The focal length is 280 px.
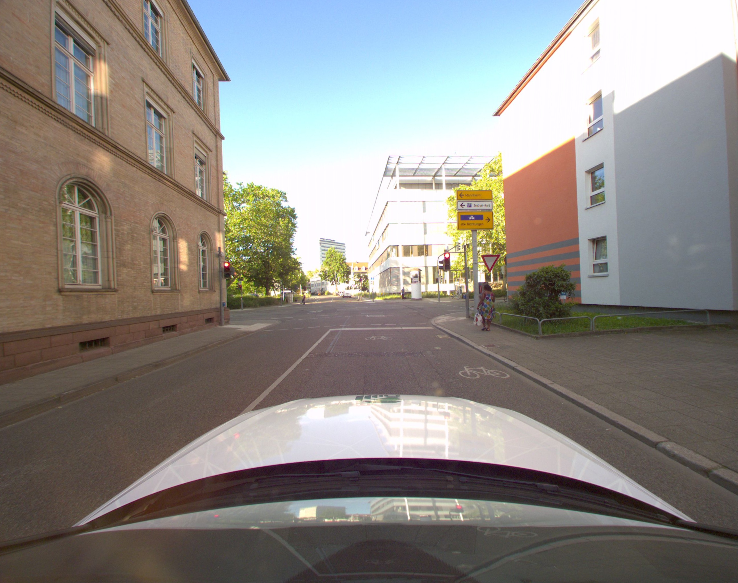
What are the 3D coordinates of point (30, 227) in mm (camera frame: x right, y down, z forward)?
(-7188, -1294, 5780)

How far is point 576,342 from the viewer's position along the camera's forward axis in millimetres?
6838

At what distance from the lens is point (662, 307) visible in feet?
29.4

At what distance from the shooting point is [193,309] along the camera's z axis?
1191 centimetres

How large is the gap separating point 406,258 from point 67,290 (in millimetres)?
43109

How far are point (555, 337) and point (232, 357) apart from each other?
341 inches

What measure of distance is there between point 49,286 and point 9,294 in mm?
766

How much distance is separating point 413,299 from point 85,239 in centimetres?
3170

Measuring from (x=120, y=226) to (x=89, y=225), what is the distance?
2.14 feet

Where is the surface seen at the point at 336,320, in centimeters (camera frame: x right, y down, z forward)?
(-203, 162, 1468)

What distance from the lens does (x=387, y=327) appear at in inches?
453

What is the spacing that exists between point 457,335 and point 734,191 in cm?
803

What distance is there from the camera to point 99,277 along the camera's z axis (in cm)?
767

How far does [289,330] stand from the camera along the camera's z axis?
12.2m

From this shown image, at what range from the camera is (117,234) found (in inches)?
317

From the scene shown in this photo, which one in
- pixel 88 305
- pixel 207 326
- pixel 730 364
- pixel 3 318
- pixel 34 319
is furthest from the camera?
pixel 207 326

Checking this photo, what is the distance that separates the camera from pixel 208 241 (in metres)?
13.6

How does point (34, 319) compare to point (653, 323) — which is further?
point (653, 323)

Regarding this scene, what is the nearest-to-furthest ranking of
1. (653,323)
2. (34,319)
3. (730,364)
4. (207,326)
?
(730,364)
(34,319)
(653,323)
(207,326)

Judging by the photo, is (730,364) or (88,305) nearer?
(730,364)

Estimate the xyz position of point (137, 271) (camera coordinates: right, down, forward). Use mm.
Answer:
(-7532, -586, 8790)

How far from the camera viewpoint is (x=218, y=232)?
14.5m

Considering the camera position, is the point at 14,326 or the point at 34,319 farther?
the point at 34,319
